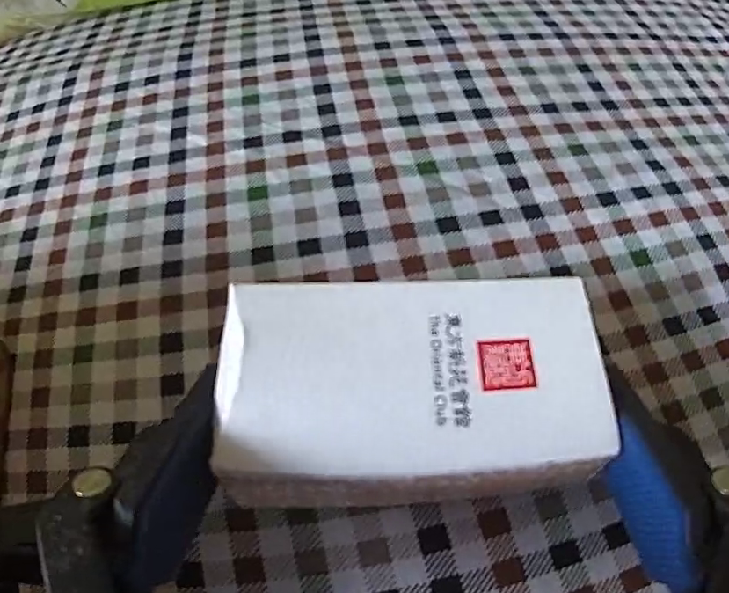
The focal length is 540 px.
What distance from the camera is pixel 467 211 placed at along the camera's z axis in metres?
0.16

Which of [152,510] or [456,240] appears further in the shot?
[456,240]

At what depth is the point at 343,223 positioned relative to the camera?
15.7cm

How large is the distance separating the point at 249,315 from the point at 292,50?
14.1 centimetres

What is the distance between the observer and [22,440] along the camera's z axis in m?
0.12

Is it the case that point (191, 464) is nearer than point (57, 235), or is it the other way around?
point (191, 464)

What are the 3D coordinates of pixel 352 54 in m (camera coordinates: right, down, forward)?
(-0.006, -0.096, 0.201)

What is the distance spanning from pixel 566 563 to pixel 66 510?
100 millimetres

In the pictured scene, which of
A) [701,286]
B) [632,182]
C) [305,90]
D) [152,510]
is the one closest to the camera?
[152,510]

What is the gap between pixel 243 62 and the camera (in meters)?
0.20

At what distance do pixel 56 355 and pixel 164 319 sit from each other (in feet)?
0.12

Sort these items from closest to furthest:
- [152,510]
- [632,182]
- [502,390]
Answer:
[152,510] < [502,390] < [632,182]

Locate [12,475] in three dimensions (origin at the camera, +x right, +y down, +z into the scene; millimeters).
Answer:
(-93, 50, 115)

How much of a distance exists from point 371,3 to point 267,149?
0.10 meters

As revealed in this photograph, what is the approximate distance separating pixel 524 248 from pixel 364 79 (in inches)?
3.67

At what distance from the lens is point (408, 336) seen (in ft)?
0.34

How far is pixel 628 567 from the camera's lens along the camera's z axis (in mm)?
102

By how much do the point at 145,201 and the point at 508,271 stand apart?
0.12m

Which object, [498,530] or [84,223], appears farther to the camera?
[84,223]

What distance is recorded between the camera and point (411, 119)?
18.1cm

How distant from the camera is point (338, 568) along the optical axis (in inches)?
4.18

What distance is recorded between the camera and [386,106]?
0.607ft

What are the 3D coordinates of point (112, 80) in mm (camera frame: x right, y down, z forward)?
(-108, -87, 196)
